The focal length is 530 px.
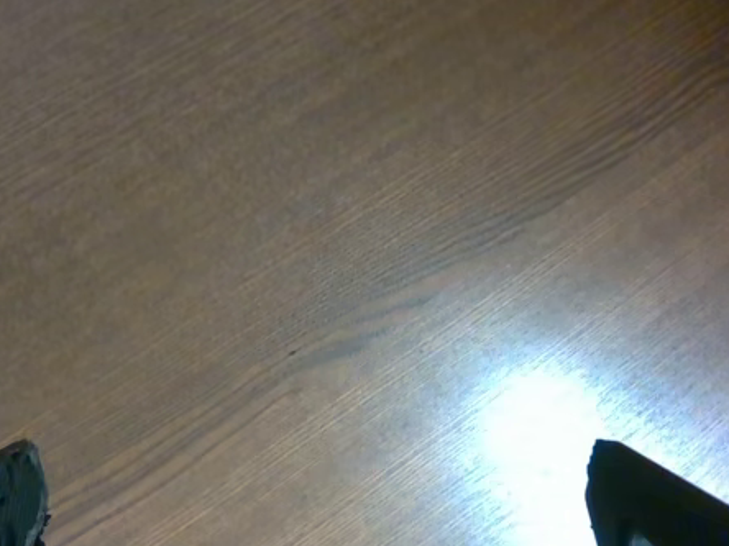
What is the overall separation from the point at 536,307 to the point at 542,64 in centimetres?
15.6

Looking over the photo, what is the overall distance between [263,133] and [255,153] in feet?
0.04

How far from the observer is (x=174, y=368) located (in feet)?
0.94

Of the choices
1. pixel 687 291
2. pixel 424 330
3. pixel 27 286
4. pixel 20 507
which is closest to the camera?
pixel 20 507

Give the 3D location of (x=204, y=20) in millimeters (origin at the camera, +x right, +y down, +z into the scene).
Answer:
(-93, -146, 299)

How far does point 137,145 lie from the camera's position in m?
0.29

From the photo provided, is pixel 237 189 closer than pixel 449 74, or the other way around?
pixel 237 189

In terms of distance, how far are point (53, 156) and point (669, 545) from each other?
1.002 feet

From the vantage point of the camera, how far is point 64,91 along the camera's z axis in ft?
0.91

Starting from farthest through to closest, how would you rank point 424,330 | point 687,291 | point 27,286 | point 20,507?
point 687,291 → point 424,330 → point 27,286 → point 20,507

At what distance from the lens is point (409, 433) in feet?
1.06

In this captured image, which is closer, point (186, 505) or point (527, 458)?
point (186, 505)

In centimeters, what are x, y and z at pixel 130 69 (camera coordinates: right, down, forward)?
(-13.2, -11.5, 28.6)

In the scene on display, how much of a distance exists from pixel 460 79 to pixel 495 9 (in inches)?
2.09

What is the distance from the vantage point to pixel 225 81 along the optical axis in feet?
0.99

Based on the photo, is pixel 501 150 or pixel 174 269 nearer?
pixel 174 269

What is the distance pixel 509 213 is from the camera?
348mm

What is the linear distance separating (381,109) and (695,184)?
8.82 inches

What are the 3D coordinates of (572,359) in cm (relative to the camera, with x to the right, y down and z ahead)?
(13.1, 5.6, 35.6)

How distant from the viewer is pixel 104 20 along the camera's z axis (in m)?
0.28

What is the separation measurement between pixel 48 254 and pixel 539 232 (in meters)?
0.29

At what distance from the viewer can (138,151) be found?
0.29 metres

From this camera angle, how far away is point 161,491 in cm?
28.4
